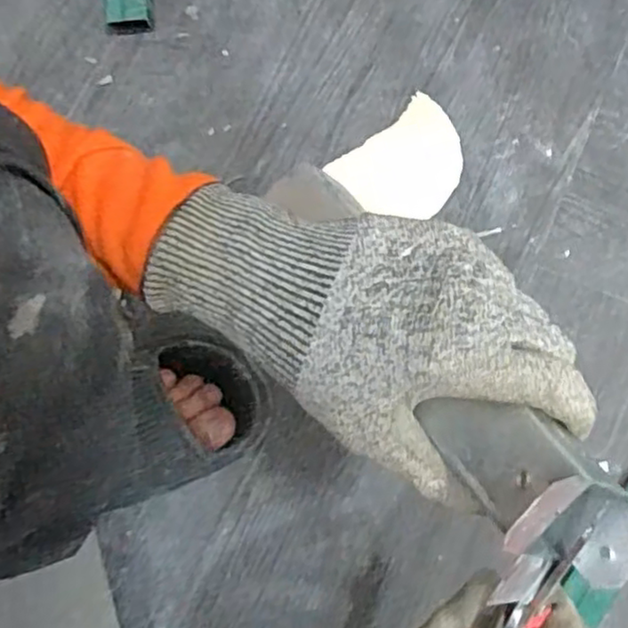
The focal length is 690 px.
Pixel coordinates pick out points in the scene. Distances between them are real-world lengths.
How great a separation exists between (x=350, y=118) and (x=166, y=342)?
0.261 metres

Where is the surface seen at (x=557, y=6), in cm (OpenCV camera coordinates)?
(24.1, -30.5, 62.7)

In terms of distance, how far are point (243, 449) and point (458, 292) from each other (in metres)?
0.371

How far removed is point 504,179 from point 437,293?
390 millimetres

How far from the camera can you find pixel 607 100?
60.4 centimetres

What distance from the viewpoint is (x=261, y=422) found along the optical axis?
1.939ft

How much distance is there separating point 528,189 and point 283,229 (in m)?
0.377

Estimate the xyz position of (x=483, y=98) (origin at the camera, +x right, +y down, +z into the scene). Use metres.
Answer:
(0.163, -0.206, 0.621)

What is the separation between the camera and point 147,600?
0.594m

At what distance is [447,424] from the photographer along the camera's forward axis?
0.887ft

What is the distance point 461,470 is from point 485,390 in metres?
0.036

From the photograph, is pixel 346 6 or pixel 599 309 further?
pixel 346 6

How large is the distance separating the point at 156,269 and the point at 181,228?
2.0cm

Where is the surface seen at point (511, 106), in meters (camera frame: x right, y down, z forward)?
(0.189, -0.199, 0.616)

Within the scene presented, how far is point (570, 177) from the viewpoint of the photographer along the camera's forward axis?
0.594 metres

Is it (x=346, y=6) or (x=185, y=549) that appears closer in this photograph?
(x=185, y=549)

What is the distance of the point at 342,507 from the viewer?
1.890 ft

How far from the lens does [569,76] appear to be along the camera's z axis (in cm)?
61.4

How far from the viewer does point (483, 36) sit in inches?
25.02

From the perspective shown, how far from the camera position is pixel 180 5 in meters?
0.693
